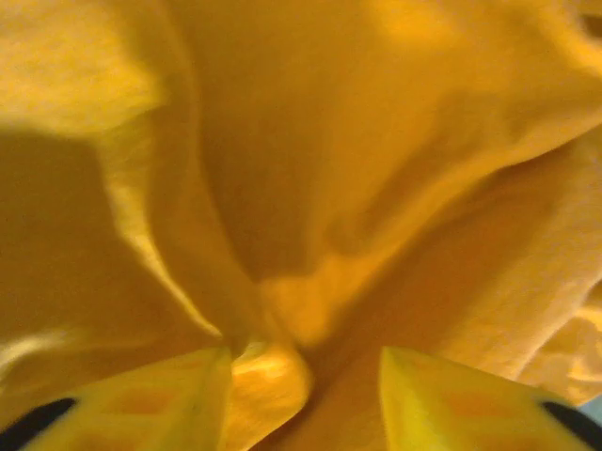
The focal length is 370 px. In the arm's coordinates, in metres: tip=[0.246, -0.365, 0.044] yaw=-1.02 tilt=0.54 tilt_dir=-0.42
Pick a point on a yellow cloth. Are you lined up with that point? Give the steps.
Yellow cloth: at (308, 185)
Where the gripper would land: (275, 308)
Gap right in the picture ≈ 0.010 m
Gap up in the picture ≈ 0.037 m
Picture right, in the arm's axes = (cos(yaw), sin(yaw)) = (cos(-1.02), sin(-1.02)) = (0.523, -0.852)
Picture up, in the arm's axes = (-sin(yaw), cos(yaw)) = (0.852, 0.523)
Move = gap right × picture right + gap up × picture up = 0.010 × (0.523, -0.852) + 0.037 × (0.852, 0.523) = (0.037, 0.011) m
New position = tip + move = (0.246, -0.365) + (0.037, 0.011) = (0.283, -0.354) m
Length of the move = √(0.037² + 0.011²) = 0.039 m
Lined up (within 0.02 m)? 0.039 ≥ 0.02, so no
